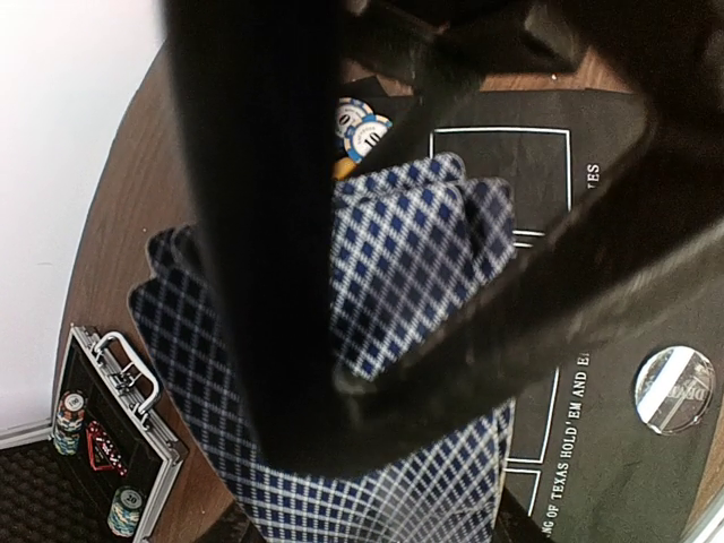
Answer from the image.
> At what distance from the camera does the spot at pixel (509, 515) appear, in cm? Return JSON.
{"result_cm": 6}
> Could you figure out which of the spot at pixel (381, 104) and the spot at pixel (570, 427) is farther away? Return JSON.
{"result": "spot at pixel (381, 104)"}
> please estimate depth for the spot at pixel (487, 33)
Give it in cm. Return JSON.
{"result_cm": 7}
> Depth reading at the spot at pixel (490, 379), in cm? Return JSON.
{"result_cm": 4}
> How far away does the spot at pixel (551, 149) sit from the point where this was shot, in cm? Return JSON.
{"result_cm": 22}
